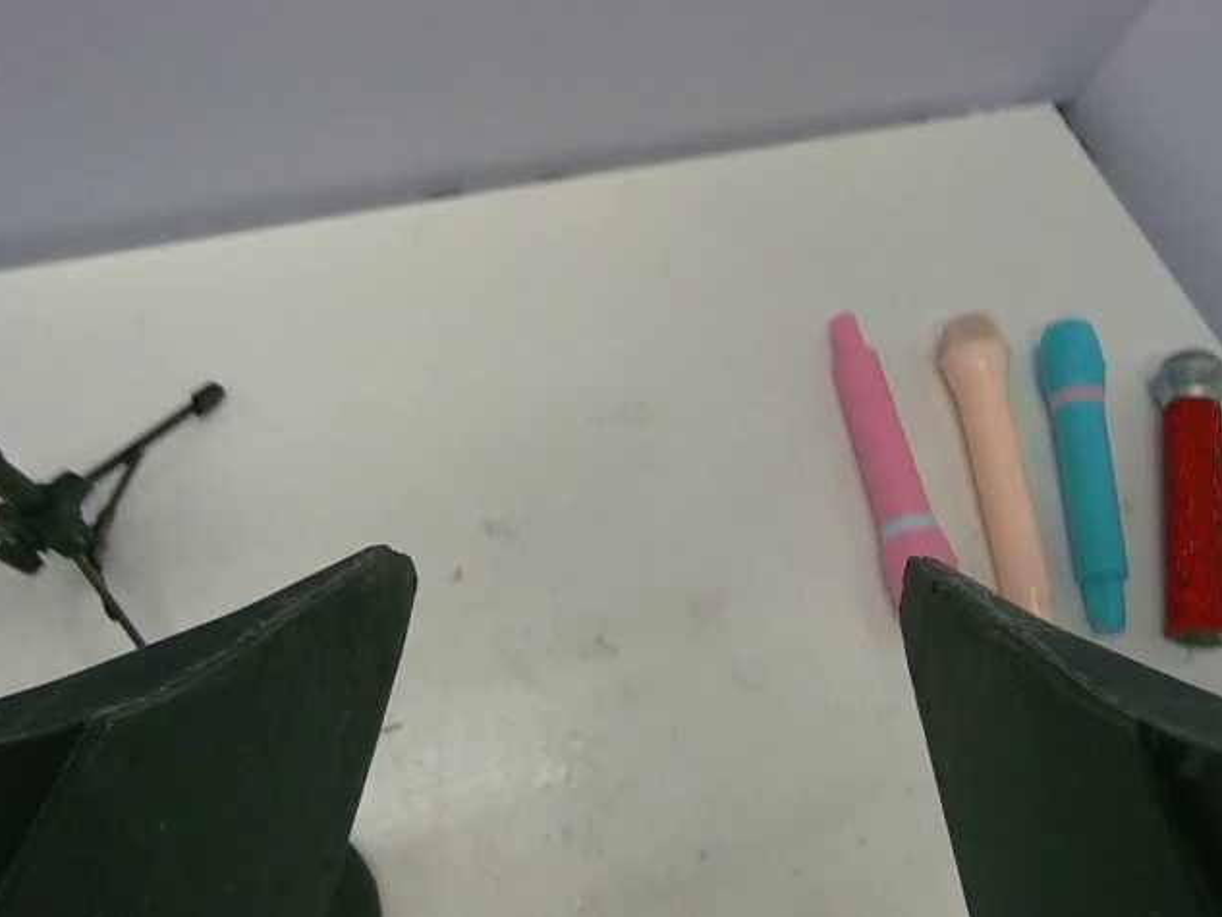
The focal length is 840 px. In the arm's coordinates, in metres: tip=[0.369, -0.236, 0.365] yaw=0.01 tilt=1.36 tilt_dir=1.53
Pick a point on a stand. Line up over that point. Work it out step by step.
Stand: pixel (33, 526)
Going straight down, the gripper lands at: (538, 786)
Gap right in the picture ~ -0.263 m
Gap up in the picture ~ 0.107 m
Picture right, in the arm's axes = (cos(yaw), sin(yaw)) = (cos(0.01), sin(0.01)) = (1.000, 0.010)
Picture up, in the arm's axes = (-sin(yaw), cos(yaw)) = (-0.010, 1.000)
Move = gap right * picture right + gap up * picture up = -0.263 * (1.000, 0.010) + 0.107 * (-0.010, 1.000) = (-0.264, 0.104) m
New position = tip + move = (0.369, -0.236) + (-0.264, 0.104) = (0.105, -0.132) m
Length of the move = sqrt((-0.264)**2 + 0.104**2) = 0.284 m
Lined up already (within 0.02 m)? 0.284 >= 0.02, so no
